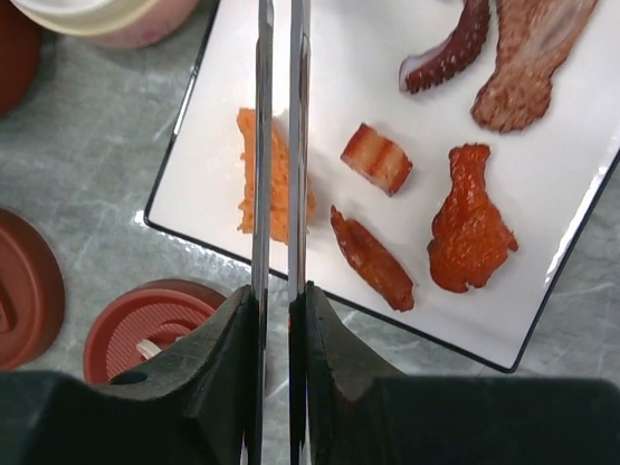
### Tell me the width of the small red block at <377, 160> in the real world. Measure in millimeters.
22 millimeters

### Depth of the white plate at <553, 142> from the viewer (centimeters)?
21.5 centimeters

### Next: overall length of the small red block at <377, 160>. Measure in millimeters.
33 millimeters

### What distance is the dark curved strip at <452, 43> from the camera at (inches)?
8.1 inches

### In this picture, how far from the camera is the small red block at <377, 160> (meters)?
0.217 meters

